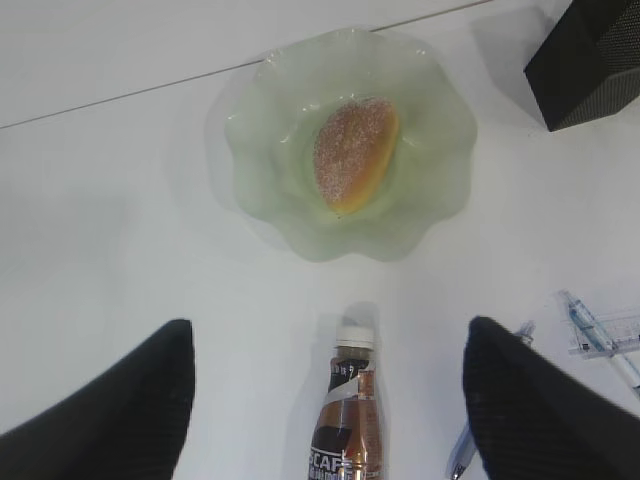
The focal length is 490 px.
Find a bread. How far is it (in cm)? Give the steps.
Pixel: (355, 154)
Edges: (332, 208), (371, 99)
Size in pixels = √((371 − 332)² + (208 − 99)²) = 116 px
True size ≈ 10.3 cm
Distance from the camera = focal length × true size ÷ size in pixels = 490 × 10.3 ÷ 116 = 43.5 cm
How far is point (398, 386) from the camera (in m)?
0.434
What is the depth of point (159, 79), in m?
0.505
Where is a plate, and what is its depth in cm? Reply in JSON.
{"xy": [261, 191], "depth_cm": 43.9}
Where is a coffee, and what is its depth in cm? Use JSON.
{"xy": [345, 431], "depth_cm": 37.8}
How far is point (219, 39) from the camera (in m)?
0.514
